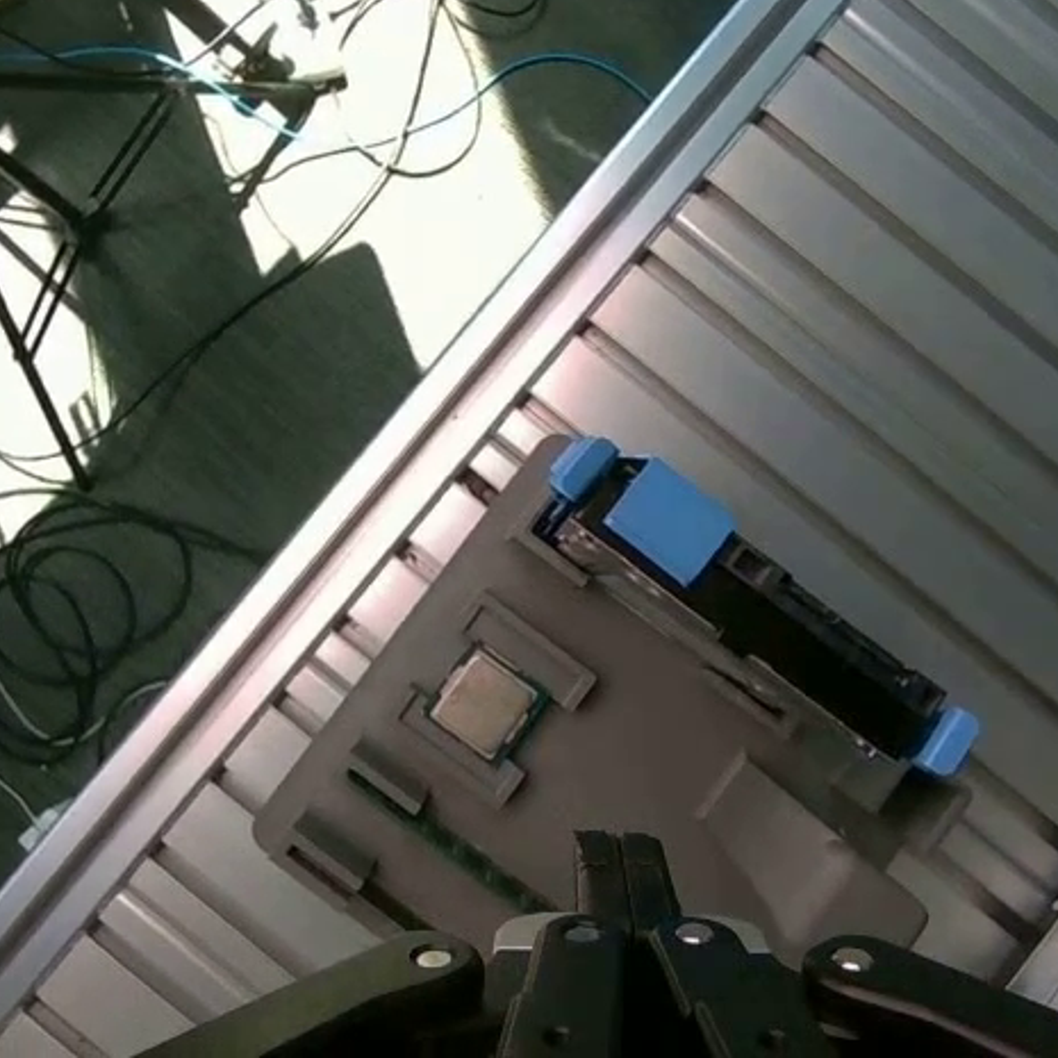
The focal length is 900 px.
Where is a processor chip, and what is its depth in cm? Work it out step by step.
Pixel: (483, 706)
Endpoints: (447, 678), (519, 730)
Apparent size = sqrt((519 - 447)**2 + (730 - 678)**2) = 89 px
True size ~ 3.5 cm
Distance = focal length * true size / apparent size = 900 * 3.5 / 89 = 35.4 cm
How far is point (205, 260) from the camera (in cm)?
121.6
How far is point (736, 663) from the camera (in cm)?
24.7
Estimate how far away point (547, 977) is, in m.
0.099
